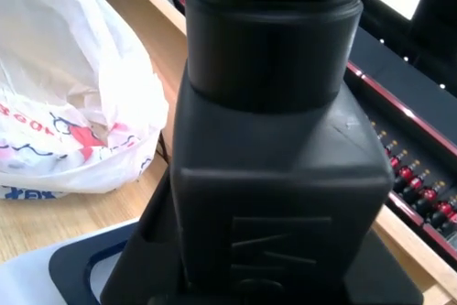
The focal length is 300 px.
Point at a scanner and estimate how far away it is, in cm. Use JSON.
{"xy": [255, 252], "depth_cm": 5.9}
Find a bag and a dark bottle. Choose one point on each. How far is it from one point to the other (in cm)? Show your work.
Bag: pixel (49, 105), depth ≈ 32.7 cm
Dark bottle: pixel (429, 191), depth ≈ 172.5 cm
Gap across the image ≈ 142.0 cm
Depth gap = 172.5 - 32.7 = 139.8 cm
Distance = √(gap across the image² + depth gap²) = √(142.0² + 139.8²) = 199.3 cm
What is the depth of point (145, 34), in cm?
59.4
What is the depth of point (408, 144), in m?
1.820
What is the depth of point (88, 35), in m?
0.348
